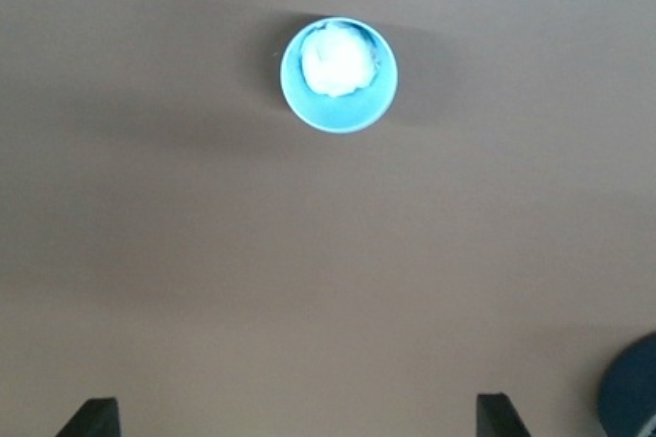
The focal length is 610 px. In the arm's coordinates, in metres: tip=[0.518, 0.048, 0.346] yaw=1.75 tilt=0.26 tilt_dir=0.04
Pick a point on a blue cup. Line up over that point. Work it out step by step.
Blue cup: at (348, 113)
Going straight down, the gripper lands at: (335, 114)
Gap right in the image ≈ 0.009 m
Gap up in the image ≈ -0.001 m
Image right, in the arm's axes = (cos(yaw), sin(yaw)) = (cos(1.75), sin(1.75)) = (-0.178, 0.984)
Image up, in the arm's axes = (-sin(yaw), cos(yaw)) = (-0.984, -0.178)
Move = gap right × image right + gap up × image up = 0.009 × (-0.178, 0.984) + (-0.001) × (-0.984, -0.178) = (-0.001, 0.009) m
Target = tip + move = (0.518, 0.048) + (-0.001, 0.009) = (0.517, 0.057) m
Length of the move = √((-0.001)² + 0.009²) = 0.009 m
Lined up before the move (within 0.02 m)? 0.009 < 0.02, so yes
